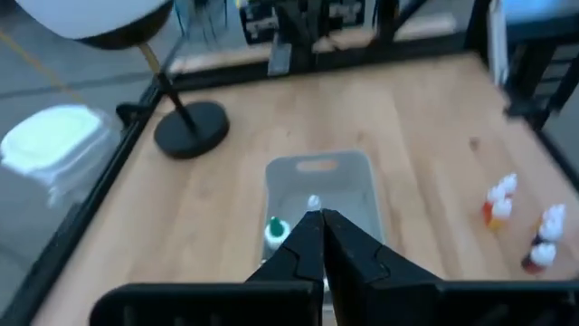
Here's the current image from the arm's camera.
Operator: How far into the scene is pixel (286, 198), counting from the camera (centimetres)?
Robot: Approximately 45.0 centimetres.
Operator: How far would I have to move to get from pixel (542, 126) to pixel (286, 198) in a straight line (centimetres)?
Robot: Approximately 42.8 centimetres.
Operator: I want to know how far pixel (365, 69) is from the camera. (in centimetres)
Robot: Approximately 66.6 centimetres.
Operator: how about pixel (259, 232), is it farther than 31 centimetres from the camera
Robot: Yes.
